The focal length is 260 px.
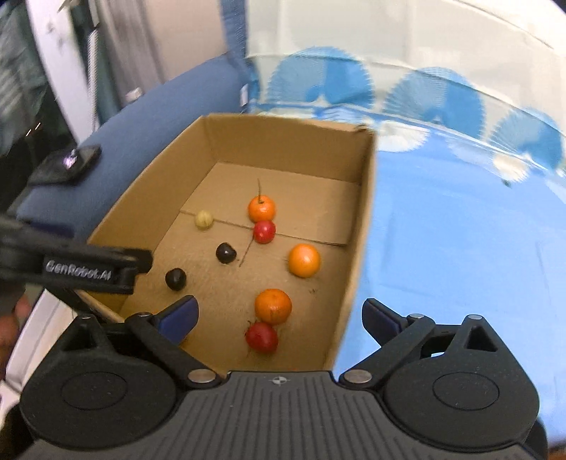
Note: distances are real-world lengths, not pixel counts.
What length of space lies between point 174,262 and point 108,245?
0.323ft

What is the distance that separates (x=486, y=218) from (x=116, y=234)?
57.7 cm

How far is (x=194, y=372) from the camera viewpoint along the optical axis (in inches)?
2.30

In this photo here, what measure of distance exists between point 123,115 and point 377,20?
0.578 meters

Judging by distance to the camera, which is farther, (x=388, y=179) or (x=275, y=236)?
(x=388, y=179)

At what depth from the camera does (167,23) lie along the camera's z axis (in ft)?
2.271

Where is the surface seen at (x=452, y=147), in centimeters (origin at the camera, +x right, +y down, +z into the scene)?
(39.4, -20.8, 49.0)

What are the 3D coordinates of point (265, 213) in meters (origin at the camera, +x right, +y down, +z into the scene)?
(-0.020, -0.033, 0.354)

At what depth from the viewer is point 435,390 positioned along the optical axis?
0.046m

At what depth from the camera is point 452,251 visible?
33.9 cm

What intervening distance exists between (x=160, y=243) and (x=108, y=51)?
699mm

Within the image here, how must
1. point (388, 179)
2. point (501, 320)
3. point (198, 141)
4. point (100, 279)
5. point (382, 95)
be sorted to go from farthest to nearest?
point (382, 95) > point (388, 179) > point (198, 141) > point (501, 320) > point (100, 279)

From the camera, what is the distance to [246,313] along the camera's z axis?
0.292m

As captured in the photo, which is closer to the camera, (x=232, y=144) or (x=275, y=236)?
(x=275, y=236)

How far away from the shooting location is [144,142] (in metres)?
0.366

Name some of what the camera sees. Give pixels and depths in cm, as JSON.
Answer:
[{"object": "fan-patterned cloth", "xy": [425, 92], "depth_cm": 48.6}]

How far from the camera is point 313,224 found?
0.363 metres

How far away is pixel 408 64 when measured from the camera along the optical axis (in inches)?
18.05
